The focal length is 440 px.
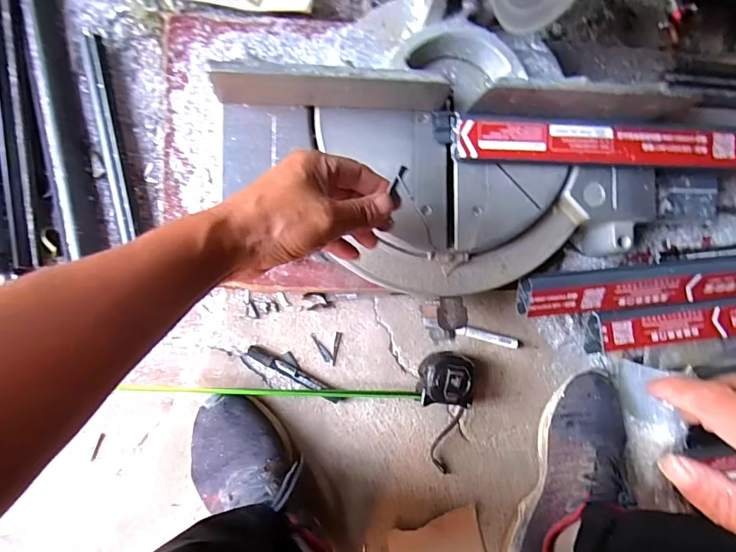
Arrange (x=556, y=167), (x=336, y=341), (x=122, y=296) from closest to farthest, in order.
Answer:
(x=122, y=296)
(x=556, y=167)
(x=336, y=341)

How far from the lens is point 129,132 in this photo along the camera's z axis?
530 millimetres

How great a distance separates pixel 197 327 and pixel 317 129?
0.900 feet

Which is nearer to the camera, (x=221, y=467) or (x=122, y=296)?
(x=122, y=296)

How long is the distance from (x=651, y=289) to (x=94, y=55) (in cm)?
70.6

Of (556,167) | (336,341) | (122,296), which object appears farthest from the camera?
(336,341)

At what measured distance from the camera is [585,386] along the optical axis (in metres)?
0.57

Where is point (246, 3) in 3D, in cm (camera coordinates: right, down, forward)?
(-14.4, -32.4, 52.3)

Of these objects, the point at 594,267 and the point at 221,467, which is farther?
the point at 594,267

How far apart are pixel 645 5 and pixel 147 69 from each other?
655 mm

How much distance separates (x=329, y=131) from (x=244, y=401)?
32.1 centimetres

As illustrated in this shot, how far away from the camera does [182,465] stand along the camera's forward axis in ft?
1.72

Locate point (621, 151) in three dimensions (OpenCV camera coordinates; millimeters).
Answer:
(270, -133, 469)

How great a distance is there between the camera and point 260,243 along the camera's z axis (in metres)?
0.29

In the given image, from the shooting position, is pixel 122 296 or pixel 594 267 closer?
pixel 122 296

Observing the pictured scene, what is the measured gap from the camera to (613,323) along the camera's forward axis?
53.4 cm

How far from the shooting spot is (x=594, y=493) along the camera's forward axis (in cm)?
50.2

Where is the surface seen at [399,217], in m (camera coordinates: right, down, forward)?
(0.033, -0.061, 0.461)

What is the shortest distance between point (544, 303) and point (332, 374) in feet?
0.88

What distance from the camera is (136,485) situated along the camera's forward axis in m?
0.53

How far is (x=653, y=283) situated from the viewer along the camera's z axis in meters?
0.53

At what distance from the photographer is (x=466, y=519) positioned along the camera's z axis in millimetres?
578

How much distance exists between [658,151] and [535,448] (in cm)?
39.3
